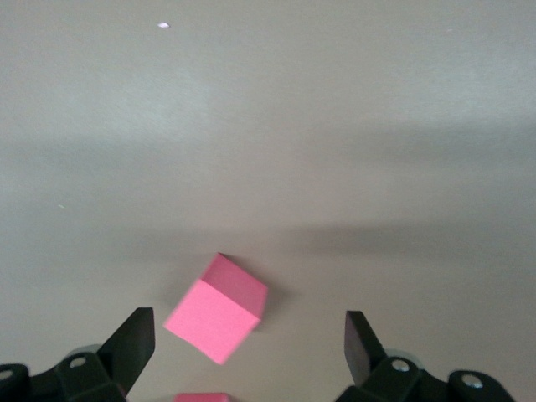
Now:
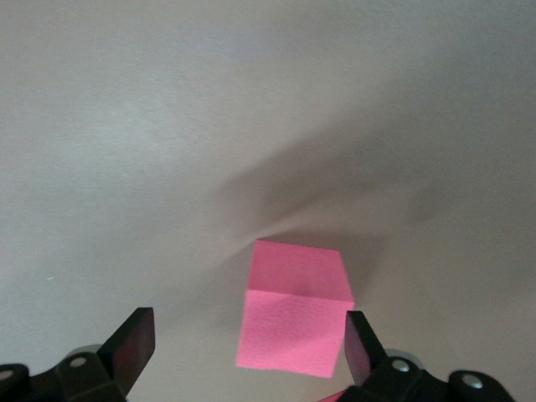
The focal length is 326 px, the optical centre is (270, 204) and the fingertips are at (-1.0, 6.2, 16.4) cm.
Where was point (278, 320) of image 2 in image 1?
[209, 308]
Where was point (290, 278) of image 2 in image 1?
[229, 286]
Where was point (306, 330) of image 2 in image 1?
[222, 324]
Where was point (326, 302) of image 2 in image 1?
[244, 312]
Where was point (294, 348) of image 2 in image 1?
[208, 333]
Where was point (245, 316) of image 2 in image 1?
[189, 295]
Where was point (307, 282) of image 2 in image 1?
[239, 294]
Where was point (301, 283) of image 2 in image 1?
[234, 293]
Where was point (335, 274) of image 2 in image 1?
[258, 299]
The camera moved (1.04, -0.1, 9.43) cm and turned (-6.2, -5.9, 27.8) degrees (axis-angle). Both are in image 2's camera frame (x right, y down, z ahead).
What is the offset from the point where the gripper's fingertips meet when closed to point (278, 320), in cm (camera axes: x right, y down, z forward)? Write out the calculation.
Match in image 1: (209, 308)
Lens distortion: small
With the camera's turn undone = (209, 308) rotated by (6.2, 5.9, -27.8) degrees = (288, 279)
Shift in y = 279 - 320 = -41 px
Pixels from centre = 279 - 204 = 75 px
Depth = (focal length * move down - pixels from centre * move ahead) / shift = (326 * (-0.1) - 75 * 9.43) / (-41) = (-32.6 - 707.25) / (-41) = -739.85 / (-41) = 18.0 cm
Right of the camera = (x - centre x) * depth / focal length = (278 - 270) * 18.0 / 326 = 0.4 cm
Down from the camera = (y - centre y) * depth / focal length = (320 - 204) * 18.0 / 326 = 6.4 cm
From the fingertips = (right, down, depth) - fingertips = (0.4, 6.4, 18.0) - (-1.0, 6.2, 16.4) = (1.4, 0.2, 1.6) cm
Between the fingers? no
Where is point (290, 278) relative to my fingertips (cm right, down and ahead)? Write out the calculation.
Match in image 1: (229, 286)
Lens distortion: small
With the camera's turn undone = (229, 286) rotated by (6.2, 5.9, -27.8) degrees = (296, 252)
Shift in y = 252 - 278 = -26 px
Pixels from centre = 252 - 204 = 48 px
Depth = (focal length * move down - pixels from centre * move ahead) / shift = (326 * (-0.1) - 48 * 9.43) / (-26) = (-32.6 - 452.64) / (-26) = -485.24 / (-26) = 18.7 cm
Right of the camera = (x - centre x) * depth / focal length = (290 - 270) * 18.7 / 326 = 1.1 cm
Down from the camera = (y - centre y) * depth / focal length = (278 - 204) * 18.7 / 326 = 4.2 cm
From the fingertips = (right, down, depth) - fingertips = (1.1, 4.2, 18.7) - (-1.0, 6.2, 16.4) = (2.1, -2.0, 2.3) cm
Between the fingers? no
